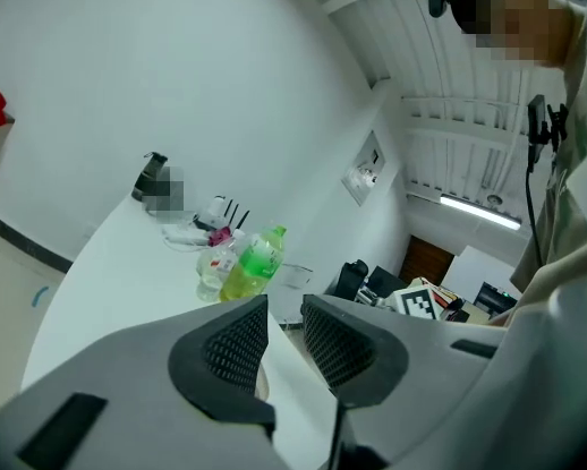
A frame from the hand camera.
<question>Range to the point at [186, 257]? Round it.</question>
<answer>57cm</answer>
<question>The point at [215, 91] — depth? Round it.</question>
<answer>72cm</answer>
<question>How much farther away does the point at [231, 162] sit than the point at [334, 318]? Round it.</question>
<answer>89cm</answer>
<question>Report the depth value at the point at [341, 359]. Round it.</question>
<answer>8cm</answer>
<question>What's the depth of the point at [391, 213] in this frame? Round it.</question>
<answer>282cm</answer>
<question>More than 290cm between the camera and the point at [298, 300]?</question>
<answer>No</answer>
